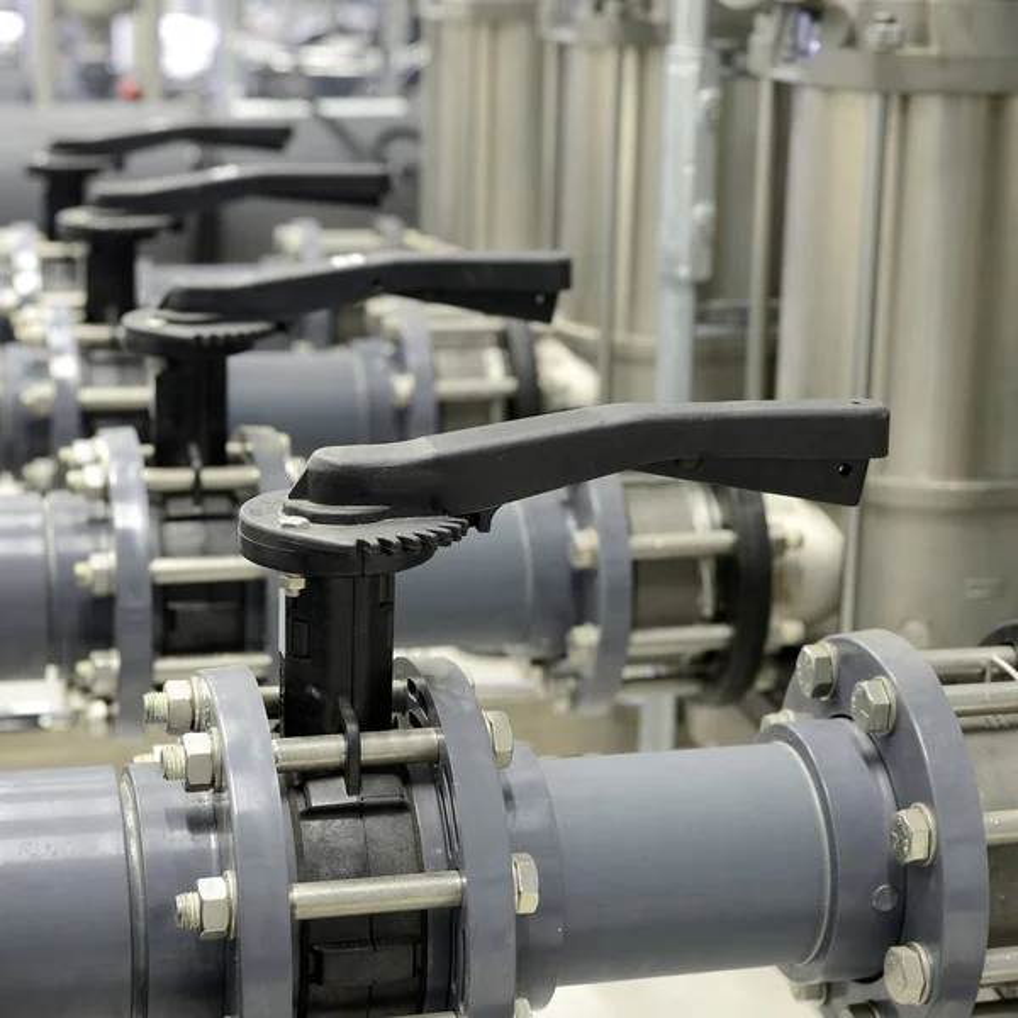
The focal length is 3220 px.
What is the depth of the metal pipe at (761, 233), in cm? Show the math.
Endpoints: (768, 71), (753, 398)
True size ≈ 24.4 cm
Size in the image = sqrt((768 - 753)^2 + (398 - 71)^2) = 327 px
Distance = focal length * true size / size in the image = 3220 * 24.4 / 327 = 240.3 cm
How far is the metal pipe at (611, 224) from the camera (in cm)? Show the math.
Endpoints: (617, 45), (604, 401)
True size ≈ 31.4 cm
Size in the image = sqrt((617 - 604)^2 + (401 - 45)^2) = 356 px
Distance = focal length * true size / size in the image = 3220 * 31.4 / 356 = 284.0 cm
